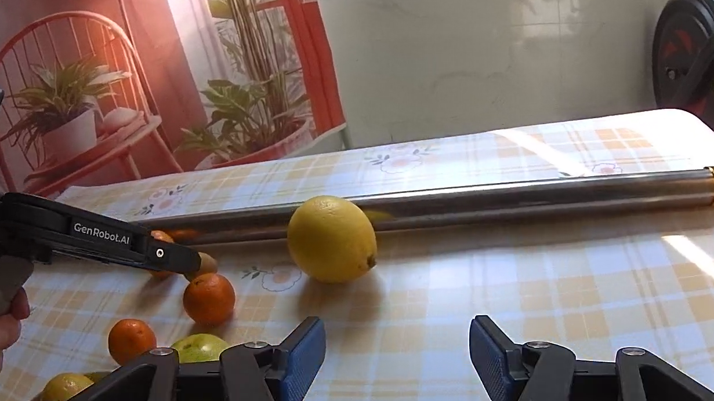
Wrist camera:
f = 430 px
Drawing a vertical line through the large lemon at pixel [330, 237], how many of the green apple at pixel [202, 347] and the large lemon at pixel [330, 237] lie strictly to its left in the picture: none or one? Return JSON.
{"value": "one"}
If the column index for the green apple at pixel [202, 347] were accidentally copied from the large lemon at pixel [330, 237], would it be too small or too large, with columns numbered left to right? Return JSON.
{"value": "too large"}
